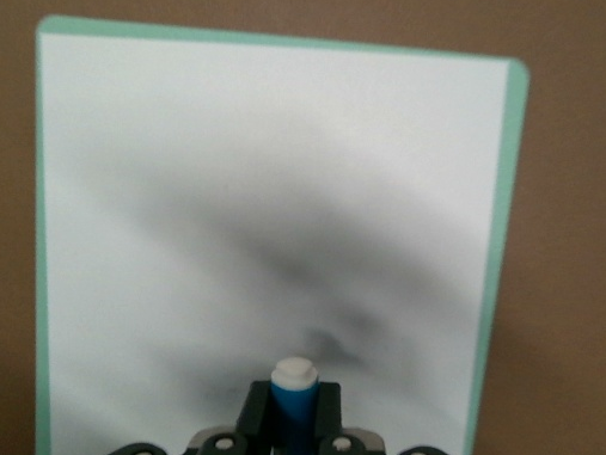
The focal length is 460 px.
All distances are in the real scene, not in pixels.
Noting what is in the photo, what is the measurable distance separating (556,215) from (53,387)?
10.27 inches

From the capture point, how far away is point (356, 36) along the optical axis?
20.8cm

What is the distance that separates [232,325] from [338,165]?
9.2 centimetres

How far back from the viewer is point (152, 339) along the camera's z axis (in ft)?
0.75

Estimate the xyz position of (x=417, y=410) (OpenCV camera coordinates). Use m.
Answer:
(0.057, 0.091, 0.223)

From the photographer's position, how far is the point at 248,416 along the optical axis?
134mm

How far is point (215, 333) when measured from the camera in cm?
22.6

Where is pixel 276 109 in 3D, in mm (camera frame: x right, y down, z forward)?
(-12, -54, 213)

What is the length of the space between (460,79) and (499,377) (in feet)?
0.47

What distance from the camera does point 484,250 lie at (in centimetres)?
21.2

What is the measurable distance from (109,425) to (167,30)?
7.65 inches

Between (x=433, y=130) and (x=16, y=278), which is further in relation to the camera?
(x=16, y=278)

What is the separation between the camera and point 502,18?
0.20m

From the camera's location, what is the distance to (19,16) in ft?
0.72

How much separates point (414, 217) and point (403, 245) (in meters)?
0.01

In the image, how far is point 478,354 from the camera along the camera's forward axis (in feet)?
0.72

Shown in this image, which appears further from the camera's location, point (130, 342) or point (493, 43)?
point (130, 342)

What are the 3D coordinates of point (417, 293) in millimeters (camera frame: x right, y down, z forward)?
(55, 31, 217)

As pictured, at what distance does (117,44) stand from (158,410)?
0.576 ft

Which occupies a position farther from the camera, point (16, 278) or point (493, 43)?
point (16, 278)

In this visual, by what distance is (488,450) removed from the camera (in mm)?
224
